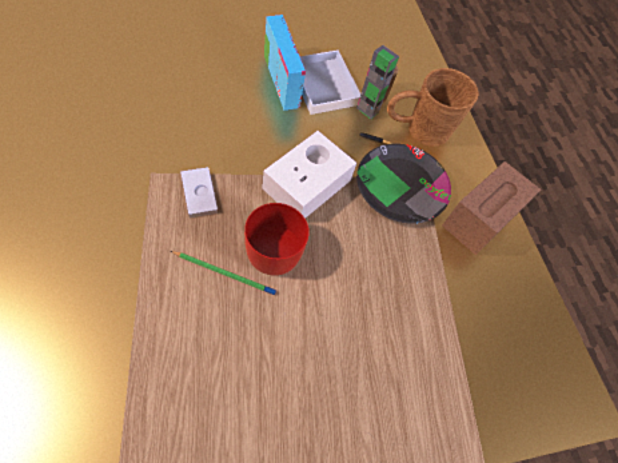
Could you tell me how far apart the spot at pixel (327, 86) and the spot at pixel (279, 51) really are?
108 millimeters
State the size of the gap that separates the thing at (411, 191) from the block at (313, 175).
6 millimeters
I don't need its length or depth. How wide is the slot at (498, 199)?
21 millimeters
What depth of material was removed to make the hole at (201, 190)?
4 millimeters
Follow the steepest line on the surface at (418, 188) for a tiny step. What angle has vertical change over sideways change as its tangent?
0 degrees
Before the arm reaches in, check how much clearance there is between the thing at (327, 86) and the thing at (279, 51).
9 millimeters
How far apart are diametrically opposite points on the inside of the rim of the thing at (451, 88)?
69 millimeters
